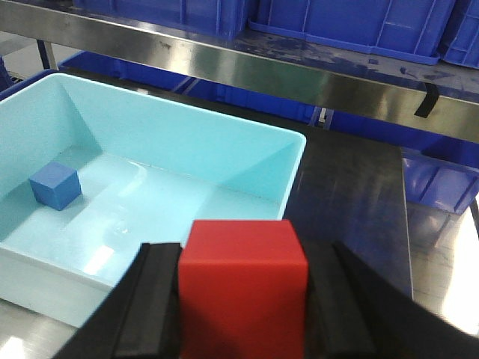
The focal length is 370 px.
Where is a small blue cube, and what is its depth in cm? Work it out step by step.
Location: (55, 185)
Endpoints: (36, 200), (76, 170)
Size in the image = √((76 - 36)² + (200 - 170)²) = 50 px
True size ≈ 5.6 cm
Distance from the camera = focal length · true size / size in the image = 370 · 5.6 / 50 = 41.4 cm
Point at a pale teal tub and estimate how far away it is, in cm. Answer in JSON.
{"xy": [186, 120], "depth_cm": 43.2}
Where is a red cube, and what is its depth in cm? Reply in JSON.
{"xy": [244, 288], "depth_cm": 9.5}
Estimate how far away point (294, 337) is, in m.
0.101
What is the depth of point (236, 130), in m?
0.421
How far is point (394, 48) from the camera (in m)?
0.669
